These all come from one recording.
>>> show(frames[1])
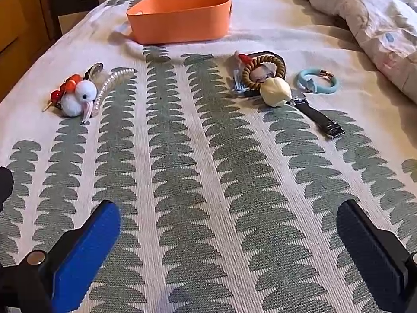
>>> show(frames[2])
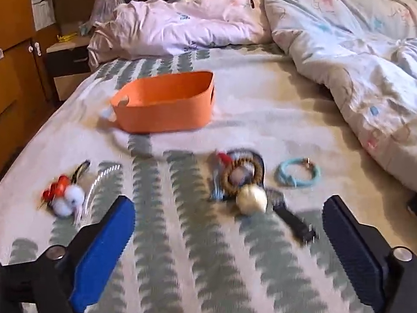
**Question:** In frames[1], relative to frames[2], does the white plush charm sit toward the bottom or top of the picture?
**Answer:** Top

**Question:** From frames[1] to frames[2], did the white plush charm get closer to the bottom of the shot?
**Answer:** Yes

